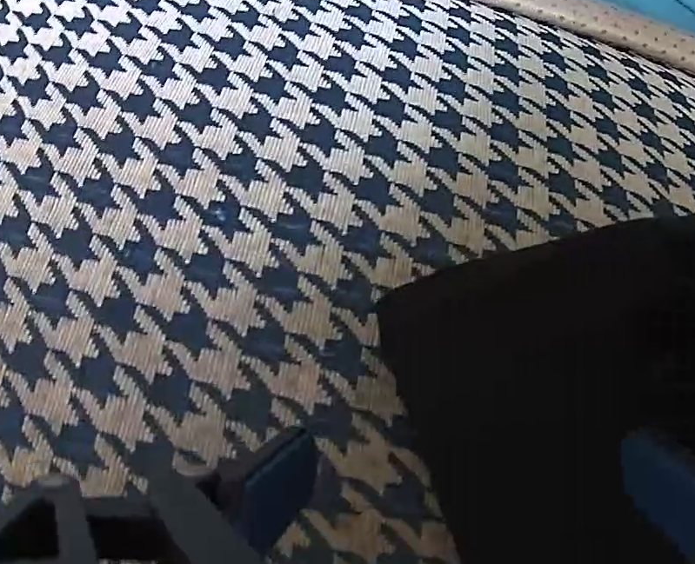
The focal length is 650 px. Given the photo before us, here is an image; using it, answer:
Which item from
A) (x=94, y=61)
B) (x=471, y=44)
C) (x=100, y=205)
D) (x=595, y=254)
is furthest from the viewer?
(x=471, y=44)

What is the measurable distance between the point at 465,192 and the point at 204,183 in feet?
0.320

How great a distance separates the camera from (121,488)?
0.169 meters

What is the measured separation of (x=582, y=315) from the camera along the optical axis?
17.9cm

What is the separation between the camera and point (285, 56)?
26.9 centimetres

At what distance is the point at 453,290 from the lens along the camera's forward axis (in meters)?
0.190

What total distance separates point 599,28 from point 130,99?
0.250 metres

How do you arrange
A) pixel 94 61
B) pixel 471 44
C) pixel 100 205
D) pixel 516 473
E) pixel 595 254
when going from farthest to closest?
pixel 471 44 > pixel 94 61 > pixel 100 205 > pixel 595 254 > pixel 516 473

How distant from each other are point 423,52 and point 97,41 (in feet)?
0.489

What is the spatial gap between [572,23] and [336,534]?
0.955 feet

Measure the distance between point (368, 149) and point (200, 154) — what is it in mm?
64

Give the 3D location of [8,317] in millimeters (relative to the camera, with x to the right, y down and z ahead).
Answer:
(-112, 11, 192)

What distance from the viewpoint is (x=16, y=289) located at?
19.7 centimetres

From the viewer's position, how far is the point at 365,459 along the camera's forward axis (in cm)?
18.7

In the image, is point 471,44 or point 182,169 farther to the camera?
point 471,44

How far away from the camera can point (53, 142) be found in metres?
0.228

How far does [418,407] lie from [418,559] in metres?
0.044

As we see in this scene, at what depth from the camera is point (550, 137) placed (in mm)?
266

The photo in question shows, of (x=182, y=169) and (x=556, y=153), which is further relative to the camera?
(x=556, y=153)

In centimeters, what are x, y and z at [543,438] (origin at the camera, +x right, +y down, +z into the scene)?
(5.3, 4.3, 16.8)

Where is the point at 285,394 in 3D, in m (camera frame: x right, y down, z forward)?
(-0.019, 0.034, 0.194)

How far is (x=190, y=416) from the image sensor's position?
18.5 centimetres

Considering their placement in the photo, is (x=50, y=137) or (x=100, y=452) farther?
(x=50, y=137)
